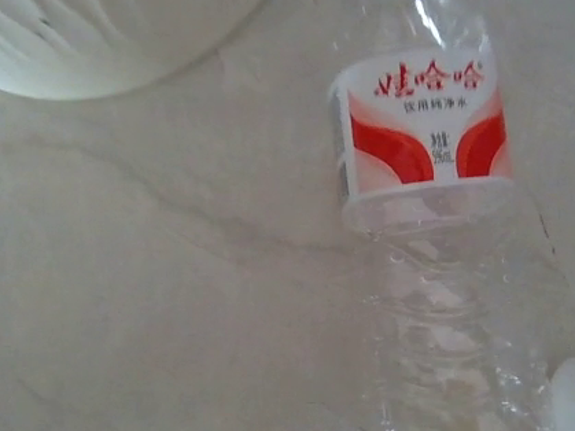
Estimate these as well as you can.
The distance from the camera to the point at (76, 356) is 9 inches.
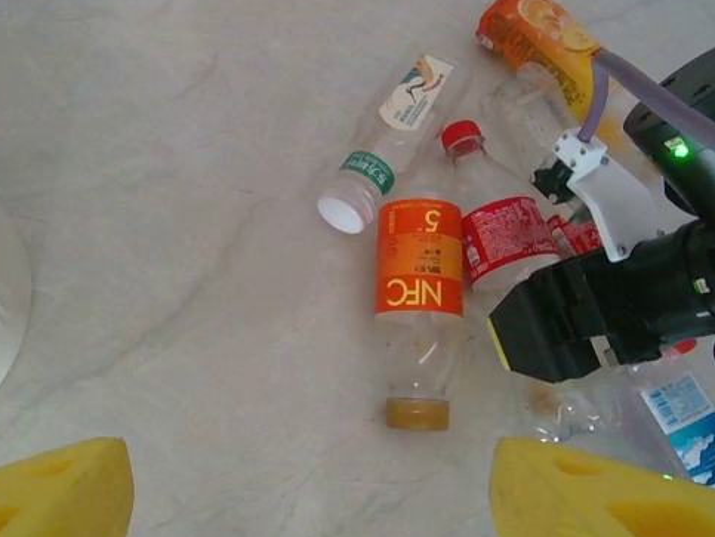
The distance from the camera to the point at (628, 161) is 20 inches.
